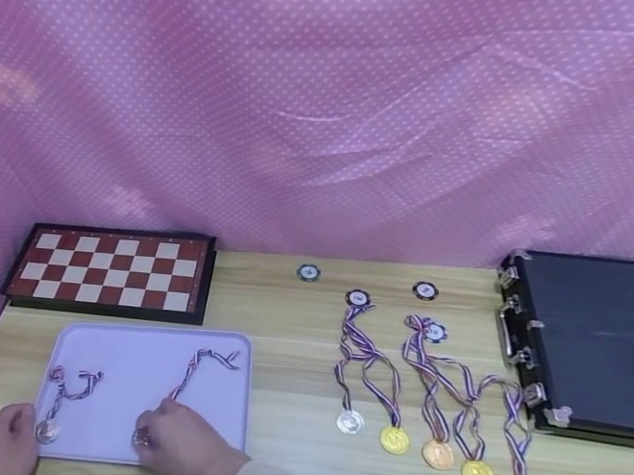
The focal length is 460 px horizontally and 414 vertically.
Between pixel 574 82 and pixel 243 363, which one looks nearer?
pixel 574 82

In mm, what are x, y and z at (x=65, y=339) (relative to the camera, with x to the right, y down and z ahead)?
(-384, 175, 643)

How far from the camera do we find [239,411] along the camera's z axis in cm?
62.2

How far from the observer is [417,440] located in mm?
642

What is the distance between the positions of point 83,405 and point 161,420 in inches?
6.39

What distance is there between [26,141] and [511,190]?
0.674 meters

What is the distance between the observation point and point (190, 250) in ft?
2.472

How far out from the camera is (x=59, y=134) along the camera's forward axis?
23.20 inches

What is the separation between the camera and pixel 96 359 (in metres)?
0.631

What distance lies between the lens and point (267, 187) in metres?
0.660

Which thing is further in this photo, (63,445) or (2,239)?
(2,239)

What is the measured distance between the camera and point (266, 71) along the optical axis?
48.5 cm

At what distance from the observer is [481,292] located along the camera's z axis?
2.729 ft

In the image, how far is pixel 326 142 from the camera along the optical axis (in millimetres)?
582

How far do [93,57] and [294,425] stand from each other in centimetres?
56.6

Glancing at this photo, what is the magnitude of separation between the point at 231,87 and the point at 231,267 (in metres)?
0.382

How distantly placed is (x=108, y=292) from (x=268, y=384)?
0.965 ft

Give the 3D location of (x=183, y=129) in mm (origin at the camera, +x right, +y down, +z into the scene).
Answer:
(-170, -154, 579)

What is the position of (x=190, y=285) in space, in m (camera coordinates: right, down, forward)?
(-0.198, 0.084, 0.703)

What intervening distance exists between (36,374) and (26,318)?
4.62 inches

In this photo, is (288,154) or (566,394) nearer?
(288,154)
